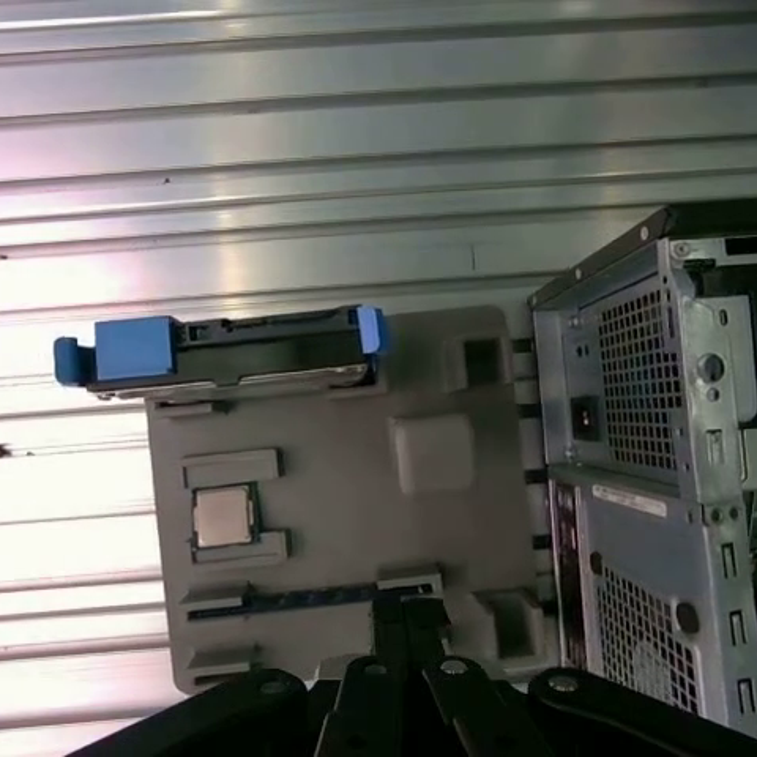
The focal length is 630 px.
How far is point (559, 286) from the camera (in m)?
0.32
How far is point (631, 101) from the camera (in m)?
0.39
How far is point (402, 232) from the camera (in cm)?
38.4
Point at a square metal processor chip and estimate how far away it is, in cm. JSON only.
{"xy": [221, 511], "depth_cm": 35.7}
